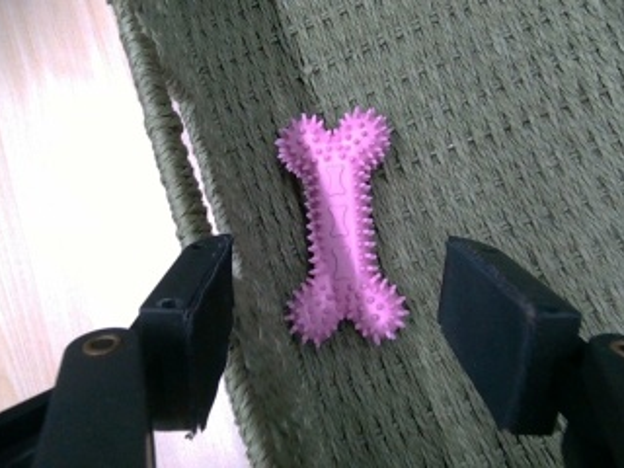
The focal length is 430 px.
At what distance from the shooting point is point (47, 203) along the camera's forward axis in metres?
0.26

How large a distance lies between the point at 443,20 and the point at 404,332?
178 millimetres

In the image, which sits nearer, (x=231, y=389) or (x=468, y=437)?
(x=231, y=389)

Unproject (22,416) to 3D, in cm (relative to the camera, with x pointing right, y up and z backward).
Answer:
(-4.3, -2.7, -6.0)

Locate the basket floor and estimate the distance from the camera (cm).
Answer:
(515, 117), 23.4 cm

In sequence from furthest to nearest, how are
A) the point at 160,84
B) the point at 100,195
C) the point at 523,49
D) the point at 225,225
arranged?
1. the point at 100,195
2. the point at 523,49
3. the point at 225,225
4. the point at 160,84

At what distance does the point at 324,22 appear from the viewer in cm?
25.4

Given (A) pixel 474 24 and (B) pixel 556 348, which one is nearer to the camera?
(B) pixel 556 348

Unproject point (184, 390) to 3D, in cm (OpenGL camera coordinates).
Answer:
(-2.2, -2.7, -7.2)

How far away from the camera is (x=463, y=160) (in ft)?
0.77

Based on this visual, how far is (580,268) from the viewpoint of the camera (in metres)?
0.22

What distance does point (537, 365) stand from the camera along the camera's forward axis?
72 millimetres

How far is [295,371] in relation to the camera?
0.22 meters

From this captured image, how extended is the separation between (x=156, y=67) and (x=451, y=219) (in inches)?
6.42

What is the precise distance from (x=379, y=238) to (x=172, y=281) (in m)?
0.17

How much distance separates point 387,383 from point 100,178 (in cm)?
20.9

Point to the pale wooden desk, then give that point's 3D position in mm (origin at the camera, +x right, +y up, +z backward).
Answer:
[0, 195], at (-203, 25, -267)

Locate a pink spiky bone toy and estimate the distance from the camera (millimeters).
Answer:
[338,229], 207 millimeters

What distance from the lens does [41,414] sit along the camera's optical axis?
6.2 cm

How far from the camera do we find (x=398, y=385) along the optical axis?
0.22 metres
